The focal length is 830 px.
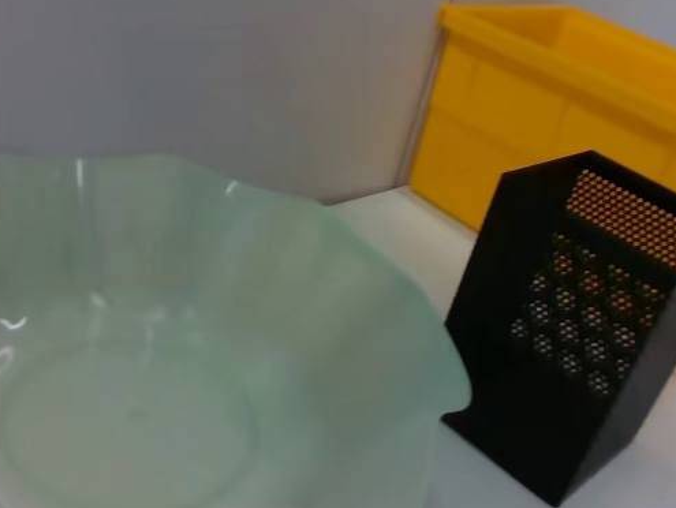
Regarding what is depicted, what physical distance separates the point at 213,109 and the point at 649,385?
0.224m

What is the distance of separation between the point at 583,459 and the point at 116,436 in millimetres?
167

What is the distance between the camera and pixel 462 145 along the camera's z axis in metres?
0.497

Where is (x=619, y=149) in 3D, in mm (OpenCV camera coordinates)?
(141, -53, 424)

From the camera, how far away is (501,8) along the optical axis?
20.05 inches

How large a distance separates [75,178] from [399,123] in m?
0.231

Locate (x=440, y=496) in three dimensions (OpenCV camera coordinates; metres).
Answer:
(0.038, 0.089, 0.308)

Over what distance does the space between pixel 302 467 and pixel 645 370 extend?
0.127 meters

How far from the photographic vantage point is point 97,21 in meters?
0.326

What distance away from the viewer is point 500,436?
1.068 ft

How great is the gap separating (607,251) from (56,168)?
0.209 meters

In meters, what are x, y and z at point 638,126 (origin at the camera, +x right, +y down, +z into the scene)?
(0.147, -0.063, 0.414)

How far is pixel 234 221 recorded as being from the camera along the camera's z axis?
0.357 metres

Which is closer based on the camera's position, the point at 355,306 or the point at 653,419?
the point at 355,306

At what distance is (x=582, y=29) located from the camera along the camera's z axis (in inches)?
22.09

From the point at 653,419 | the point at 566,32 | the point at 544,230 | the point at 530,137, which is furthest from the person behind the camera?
the point at 566,32

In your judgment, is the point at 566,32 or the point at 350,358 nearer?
the point at 350,358

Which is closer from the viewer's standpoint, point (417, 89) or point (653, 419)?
point (653, 419)

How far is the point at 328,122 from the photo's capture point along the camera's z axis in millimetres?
458

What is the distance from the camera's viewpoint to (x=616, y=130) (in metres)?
0.423

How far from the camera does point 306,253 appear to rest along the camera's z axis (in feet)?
1.140

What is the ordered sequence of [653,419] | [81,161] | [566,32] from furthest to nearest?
[566,32]
[653,419]
[81,161]

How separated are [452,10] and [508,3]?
0.070 m
